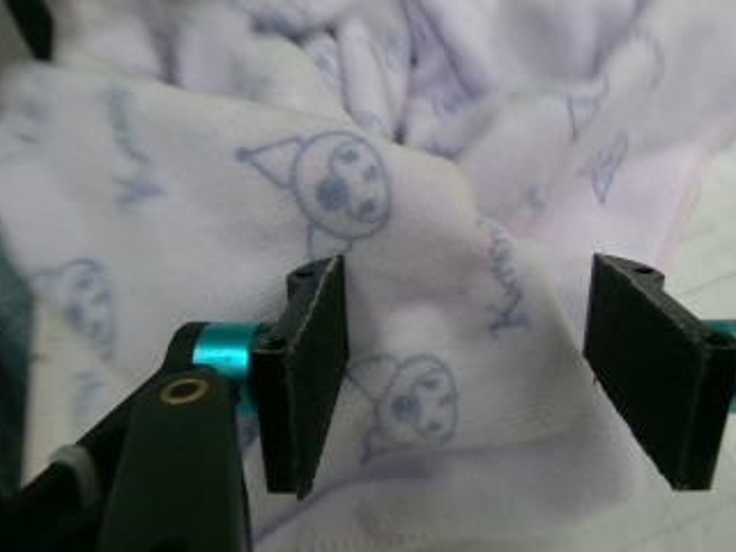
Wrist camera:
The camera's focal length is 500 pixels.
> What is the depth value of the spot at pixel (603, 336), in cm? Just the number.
9.5
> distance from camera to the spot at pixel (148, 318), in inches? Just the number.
4.9
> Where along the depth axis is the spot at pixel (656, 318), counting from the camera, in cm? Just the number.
7.5
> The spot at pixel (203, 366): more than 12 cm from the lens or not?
No
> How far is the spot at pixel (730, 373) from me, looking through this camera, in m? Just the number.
0.063
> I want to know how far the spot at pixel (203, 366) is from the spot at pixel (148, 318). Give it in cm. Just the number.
5.4
